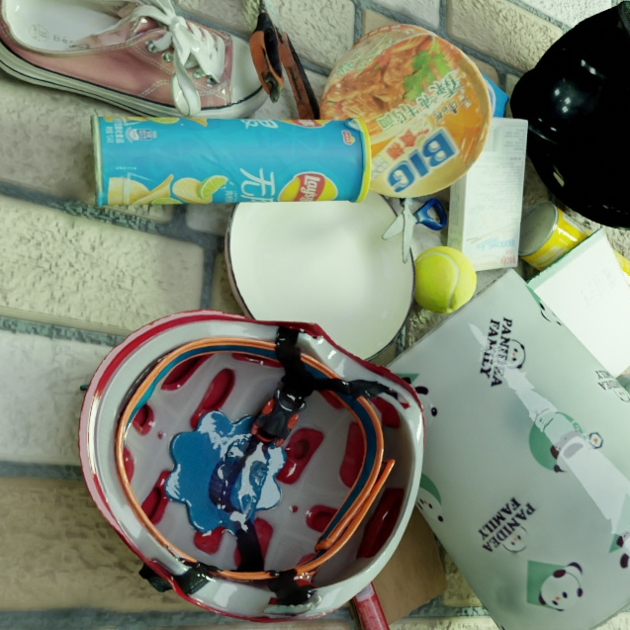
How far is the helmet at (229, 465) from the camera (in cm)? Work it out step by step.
Edges: (78, 456), (423, 456)
Physical size across the view ~ 25.3 cm
Size in pixels = 423 - 78 = 345 px
Focal length ~ 910 px
Depth = focal length * physical size / size in pixels = 910 * 25.3 / 345 = 66.7 cm
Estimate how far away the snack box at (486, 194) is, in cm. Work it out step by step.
Edges: (493, 117), (480, 270)
Physical size across the view ~ 15.9 cm
Size in pixels = sqrt((493 - 480)**2 + (270 - 117)**2) = 154 px
Depth = focal length * physical size / size in pixels = 910 * 15.9 / 154 = 94.0 cm
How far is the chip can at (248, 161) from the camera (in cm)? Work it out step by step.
Edges: (95, 161), (370, 161)
Physical size across the view ~ 21.9 cm
Size in pixels = 370 - 95 = 275 px
Depth = focal length * physical size / size in pixels = 910 * 21.9 / 275 = 72.5 cm
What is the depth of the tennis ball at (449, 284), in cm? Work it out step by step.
Edges: (445, 246), (445, 313)
Physical size across the view ~ 6.6 cm
Size in pixels = 313 - 246 = 67 px
Depth = focal length * physical size / size in pixels = 910 * 6.6 / 67 = 89.6 cm
